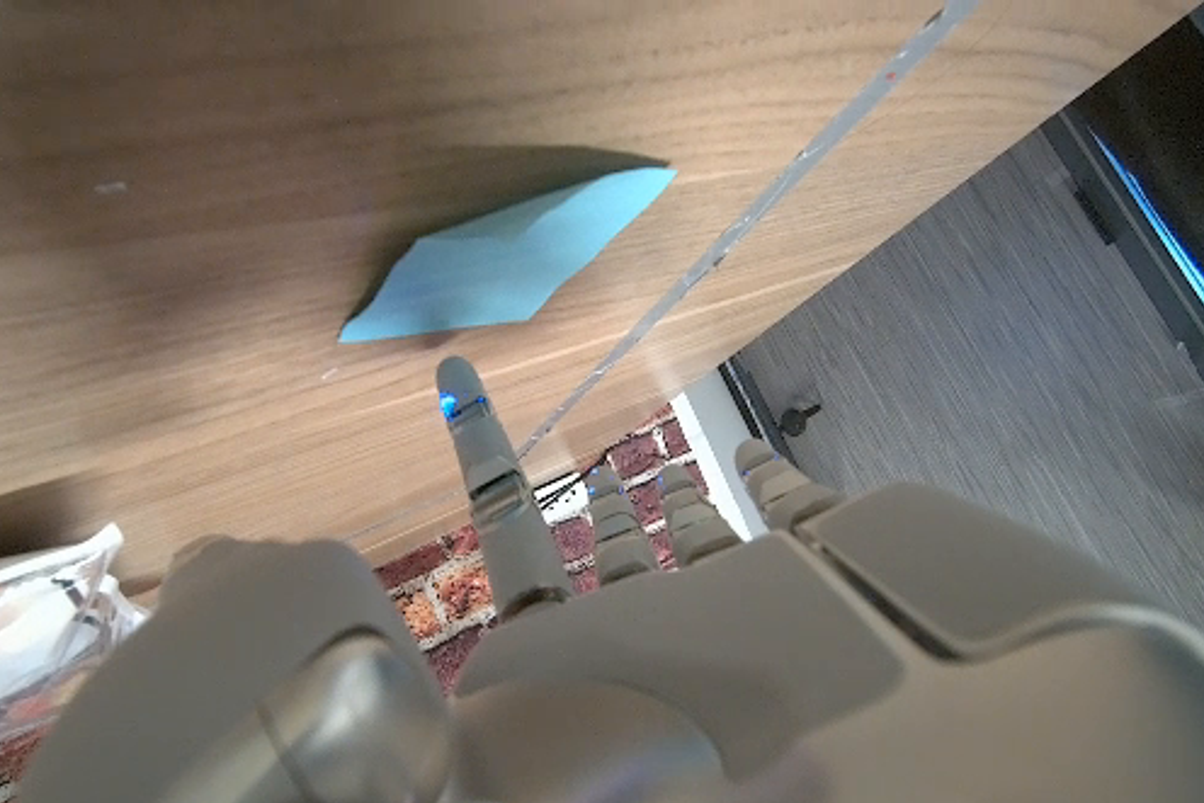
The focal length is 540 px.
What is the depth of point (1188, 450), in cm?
106.5
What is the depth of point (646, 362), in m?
0.362
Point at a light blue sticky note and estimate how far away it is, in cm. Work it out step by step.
Pixel: (481, 270)
Edges: (347, 323), (626, 224)
Apparent size = √((626 − 347)² + (323 − 224)²) = 296 px
Physical size ≈ 8.7 cm
Distance = focal length × physical size / apparent size = 540 × 8.7 / 296 = 15.9 cm
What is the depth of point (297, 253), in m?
0.117
